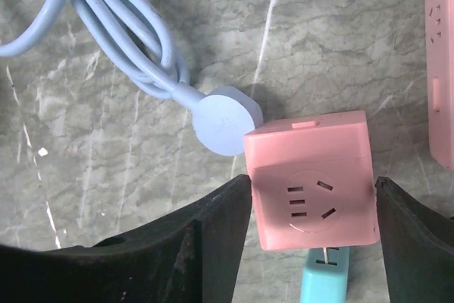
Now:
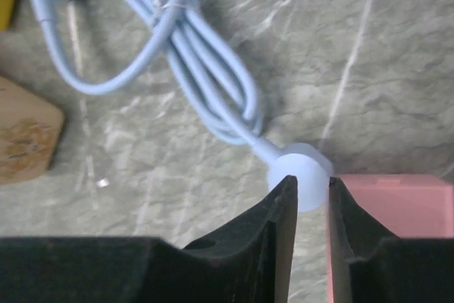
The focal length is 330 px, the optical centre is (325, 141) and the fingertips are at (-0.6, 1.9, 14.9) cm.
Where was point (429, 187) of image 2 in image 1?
[344, 125]
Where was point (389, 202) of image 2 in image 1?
[304, 145]
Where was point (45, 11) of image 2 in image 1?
out of view
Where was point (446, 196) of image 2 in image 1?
[360, 132]
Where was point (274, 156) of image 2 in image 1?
[195, 100]
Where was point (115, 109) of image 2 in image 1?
[42, 74]
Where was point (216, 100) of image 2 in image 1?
[131, 50]
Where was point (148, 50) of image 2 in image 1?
[51, 2]
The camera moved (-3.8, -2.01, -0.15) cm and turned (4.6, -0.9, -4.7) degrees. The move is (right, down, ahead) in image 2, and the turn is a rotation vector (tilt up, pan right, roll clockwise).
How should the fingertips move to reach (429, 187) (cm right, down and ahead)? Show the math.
In image 1: (344, 125)
Lens distortion: small
Without the rotation = (344, 125) rotated by (-4.6, 0.9, 4.7) degrees = (349, 153)
Parallax in x = 349 − 429 = -80 px
Pixels from centre = 349 − 325 = 24 px
Depth = (focal length × move right − pixels from centre × move ahead) / parallax = (330 × (-3.8) − 24 × (-0.15)) / (-80) = (-1254 − (-3.6)) / (-80) = -1250.4 / (-80) = 15.6 cm
Right of the camera = (x − centre x) × depth / focal length = (429 − 325) × 15.6 / 330 = 4.9 cm
Down from the camera = (y − centre y) × depth / focal length = (187 − 141) × 15.6 / 330 = 2.2 cm
From the fingertips = (right, down, depth) − fingertips = (4.9, 2.2, 15.6) − (-0.6, 1.9, 14.9) = (5.5, 0.3, 0.7) cm
Would the fingertips close on that exact spot? no
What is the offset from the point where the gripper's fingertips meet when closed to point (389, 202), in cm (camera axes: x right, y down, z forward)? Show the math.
In image 1: (304, 145)
Lens distortion: small
Without the rotation = (304, 145) rotated by (-4.6, 0.9, 4.7) degrees = (308, 170)
Parallax in x = 308 − 389 = -81 px
Pixels from centre = 308 − 325 = -17 px
Depth = (focal length × move right − pixels from centre × move ahead) / parallax = (330 × (-3.8) − (-17) × (-0.15)) / (-81) = (-1254 − 2.55) / (-81) = -1256.55 / (-81) = 15.5 cm
Right of the camera = (x − centre x) × depth / focal length = (389 − 325) × 15.5 / 330 = 3.0 cm
Down from the camera = (y − centre y) × depth / focal length = (202 − 141) × 15.5 / 330 = 2.9 cm
From the fingertips = (right, down, depth) − fingertips = (3.0, 2.9, 15.5) − (-0.6, 1.9, 14.9) = (3.6, 1.0, 0.6) cm
Would the fingertips close on that exact spot? maybe
